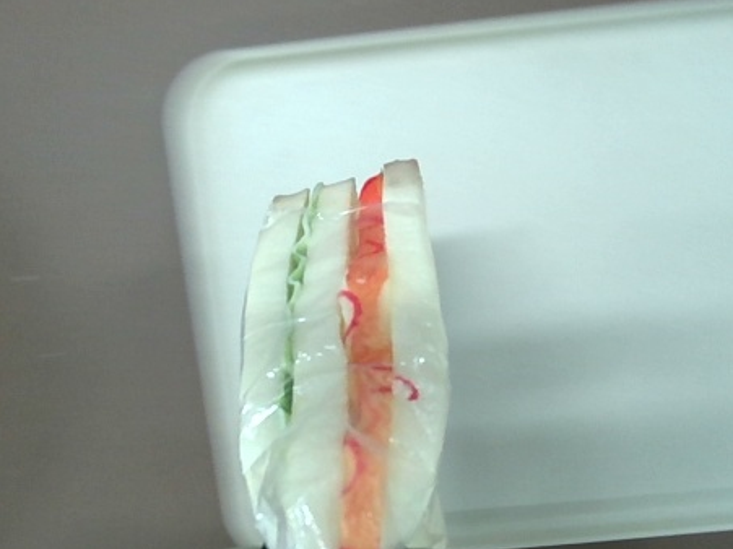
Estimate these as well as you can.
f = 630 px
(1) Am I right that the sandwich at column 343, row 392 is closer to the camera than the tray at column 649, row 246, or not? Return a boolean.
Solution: true
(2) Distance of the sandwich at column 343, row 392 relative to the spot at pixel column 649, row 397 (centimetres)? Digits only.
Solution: 24.8
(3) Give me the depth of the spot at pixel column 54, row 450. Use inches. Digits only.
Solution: 13.6
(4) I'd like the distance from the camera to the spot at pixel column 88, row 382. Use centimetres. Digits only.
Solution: 34.2
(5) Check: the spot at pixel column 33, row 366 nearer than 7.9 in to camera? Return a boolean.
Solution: false
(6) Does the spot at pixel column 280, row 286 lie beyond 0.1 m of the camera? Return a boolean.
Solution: true
